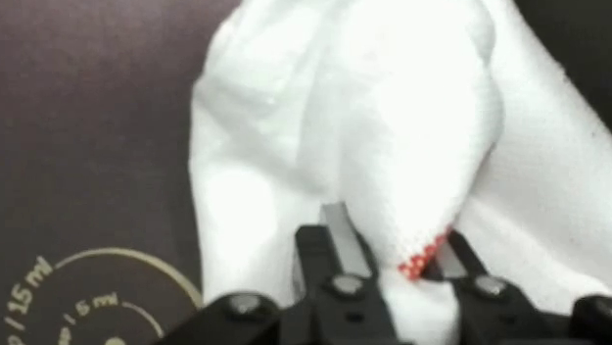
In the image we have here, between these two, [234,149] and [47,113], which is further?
[47,113]

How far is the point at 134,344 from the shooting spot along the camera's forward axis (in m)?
0.194

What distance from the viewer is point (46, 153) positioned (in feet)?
0.606

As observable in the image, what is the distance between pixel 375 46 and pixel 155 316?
0.099 metres

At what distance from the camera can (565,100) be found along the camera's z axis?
15.2 centimetres

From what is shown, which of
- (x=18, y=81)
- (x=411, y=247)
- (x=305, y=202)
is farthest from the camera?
(x=18, y=81)

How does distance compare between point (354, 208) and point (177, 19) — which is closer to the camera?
point (354, 208)

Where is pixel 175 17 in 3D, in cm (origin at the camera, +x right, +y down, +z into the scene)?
(-3.3, -3.9, 17.8)

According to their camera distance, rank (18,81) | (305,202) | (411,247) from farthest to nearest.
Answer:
(18,81)
(305,202)
(411,247)

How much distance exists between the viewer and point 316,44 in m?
0.148

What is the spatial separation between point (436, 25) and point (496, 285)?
1.95 inches

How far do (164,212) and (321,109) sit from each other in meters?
0.061

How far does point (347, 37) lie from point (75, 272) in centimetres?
10.1

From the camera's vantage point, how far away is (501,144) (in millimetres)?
152

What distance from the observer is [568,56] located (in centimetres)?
16.0

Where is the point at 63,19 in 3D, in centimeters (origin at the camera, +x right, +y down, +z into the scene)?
(-6.2, -3.9, 17.8)

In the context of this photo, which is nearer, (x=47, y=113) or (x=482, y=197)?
(x=482, y=197)

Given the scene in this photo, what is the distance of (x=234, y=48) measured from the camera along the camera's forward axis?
15.2 centimetres

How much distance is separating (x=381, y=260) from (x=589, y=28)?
63 mm

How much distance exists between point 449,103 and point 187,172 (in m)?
0.076

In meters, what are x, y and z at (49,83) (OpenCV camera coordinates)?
(-0.067, -0.023, 0.181)

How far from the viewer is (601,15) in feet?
0.483

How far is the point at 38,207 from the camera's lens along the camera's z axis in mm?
188
